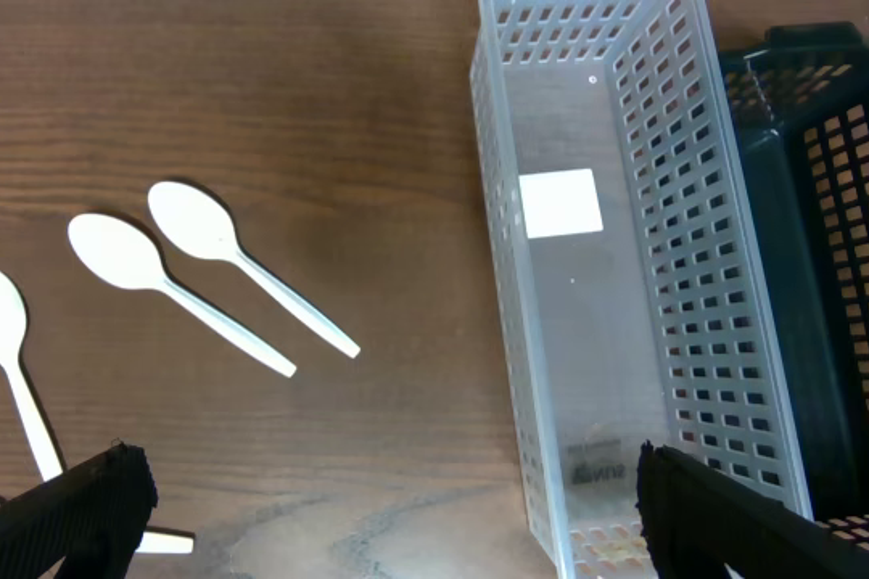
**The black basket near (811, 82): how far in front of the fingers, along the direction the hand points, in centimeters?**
For the fingertips to be even with the black basket near (811, 82), the arm must advance 27.8cm.

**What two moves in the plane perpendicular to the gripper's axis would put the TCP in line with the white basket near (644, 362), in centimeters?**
To line the gripper up with the white basket near (644, 362) in its own frame, it should move 17.2cm to the right and 12.5cm down.

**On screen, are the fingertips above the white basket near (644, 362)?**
No.

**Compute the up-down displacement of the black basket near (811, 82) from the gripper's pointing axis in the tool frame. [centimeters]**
Looking through the wrist camera, the vertical separation between the gripper's forward line and the black basket near (811, 82) is 4.6cm up.

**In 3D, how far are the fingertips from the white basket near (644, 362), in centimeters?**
The white basket near (644, 362) lies roughly 30.7cm from the fingertips.

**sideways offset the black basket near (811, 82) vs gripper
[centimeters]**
The left-right offset of the black basket near (811, 82) with respect to the end effector is 26.5cm to the right.

